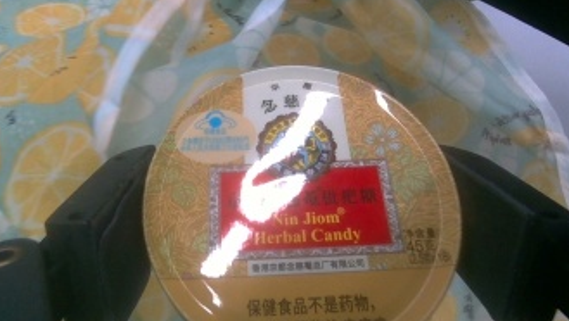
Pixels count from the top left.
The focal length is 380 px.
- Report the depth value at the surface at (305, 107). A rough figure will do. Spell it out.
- eight centimetres
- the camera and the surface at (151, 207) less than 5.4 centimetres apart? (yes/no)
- no
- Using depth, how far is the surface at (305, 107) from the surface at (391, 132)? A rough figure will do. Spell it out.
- two centimetres
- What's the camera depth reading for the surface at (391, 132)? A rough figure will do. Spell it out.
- eight centimetres
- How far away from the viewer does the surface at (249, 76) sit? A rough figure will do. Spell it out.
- eight centimetres
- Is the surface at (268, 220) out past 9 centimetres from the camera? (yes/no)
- no
